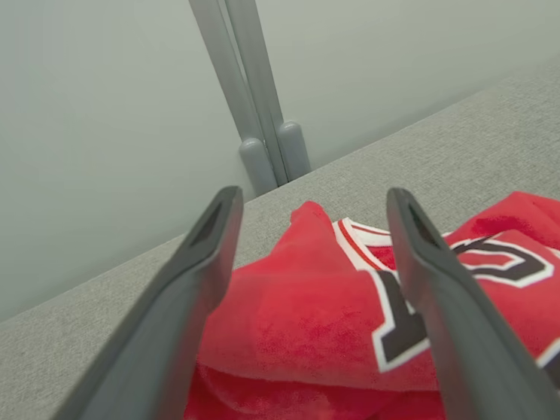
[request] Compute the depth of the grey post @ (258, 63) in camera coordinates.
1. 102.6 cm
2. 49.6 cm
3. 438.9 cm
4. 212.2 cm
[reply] 2
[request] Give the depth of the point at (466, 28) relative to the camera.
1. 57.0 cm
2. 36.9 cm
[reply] 1
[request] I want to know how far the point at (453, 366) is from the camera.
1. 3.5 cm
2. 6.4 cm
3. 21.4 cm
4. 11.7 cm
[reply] 2
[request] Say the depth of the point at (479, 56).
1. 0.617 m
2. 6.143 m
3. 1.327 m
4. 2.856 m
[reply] 1
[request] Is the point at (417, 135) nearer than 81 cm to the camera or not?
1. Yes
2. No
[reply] 1
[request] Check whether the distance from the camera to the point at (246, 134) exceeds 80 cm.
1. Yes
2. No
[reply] 2
